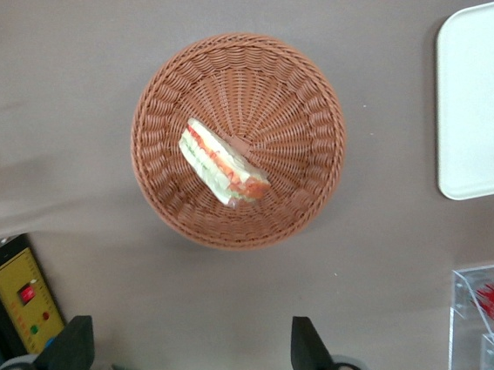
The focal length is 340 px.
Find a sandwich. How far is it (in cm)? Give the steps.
Pixel: (221, 164)
Opposite edges: (204, 183), (233, 149)
Apparent size = √((233 − 204)² + (183 − 149)²) = 45 px
True size ≈ 5.6 cm
Distance from the camera = focal length × true size ÷ apparent size = 340 × 5.6 ÷ 45 = 42.3 cm
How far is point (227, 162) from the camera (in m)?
0.412
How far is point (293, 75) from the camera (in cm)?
44.9
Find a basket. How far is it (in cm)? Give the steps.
Pixel: (287, 104)
Opposite edges: (238, 34), (238, 248)
Apparent size = 248 − 34 = 214 px
True size ≈ 28.6 cm
Distance from the camera = focal length × true size ÷ apparent size = 340 × 28.6 ÷ 214 = 45.4 cm
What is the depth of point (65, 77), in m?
0.488
